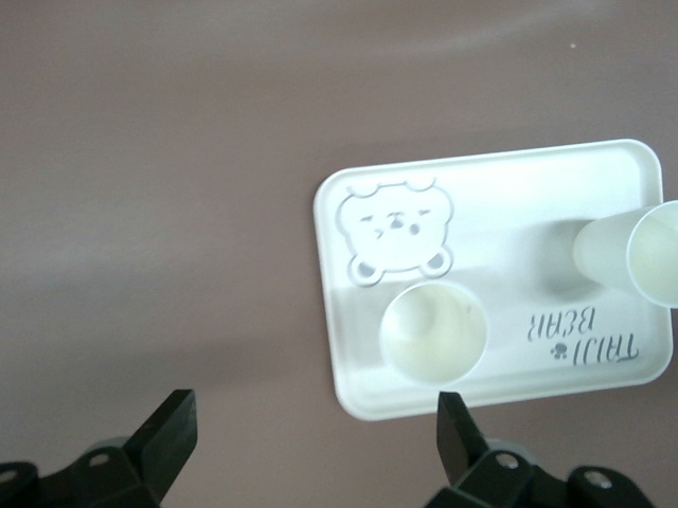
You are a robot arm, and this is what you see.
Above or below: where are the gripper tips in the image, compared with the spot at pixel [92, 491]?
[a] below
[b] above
[b] above
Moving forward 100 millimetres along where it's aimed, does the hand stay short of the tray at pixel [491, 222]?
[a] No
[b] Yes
[b] Yes
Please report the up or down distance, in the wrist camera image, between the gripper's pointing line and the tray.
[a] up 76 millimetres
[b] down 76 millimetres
[a] up 76 millimetres
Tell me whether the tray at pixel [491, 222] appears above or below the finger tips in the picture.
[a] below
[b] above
[b] above
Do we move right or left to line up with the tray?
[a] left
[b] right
[b] right
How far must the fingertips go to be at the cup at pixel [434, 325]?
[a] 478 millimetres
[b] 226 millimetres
[b] 226 millimetres
